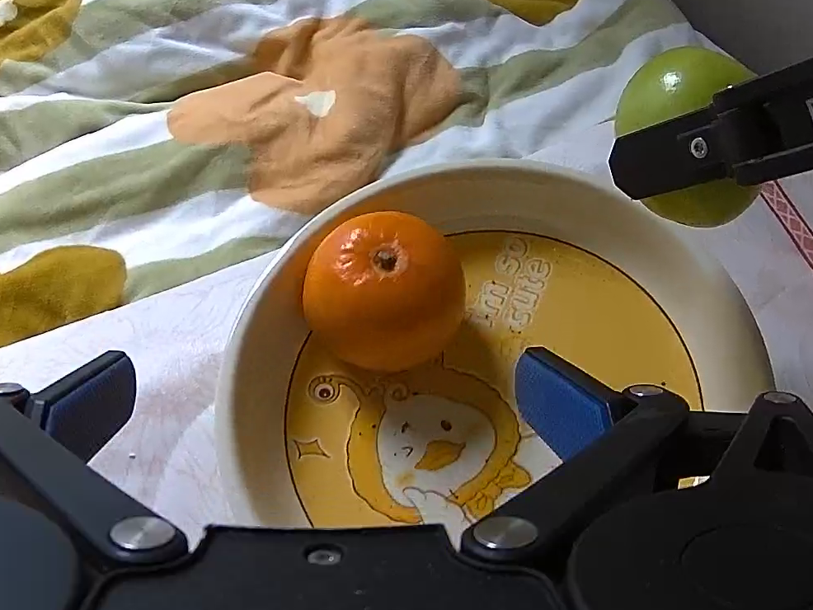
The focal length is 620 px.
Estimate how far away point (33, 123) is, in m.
0.618
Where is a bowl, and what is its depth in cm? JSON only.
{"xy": [739, 305], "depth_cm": 19.5}
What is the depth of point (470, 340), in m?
0.233
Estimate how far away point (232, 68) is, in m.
0.641
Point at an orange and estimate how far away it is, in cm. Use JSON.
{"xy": [382, 288], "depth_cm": 20.3}
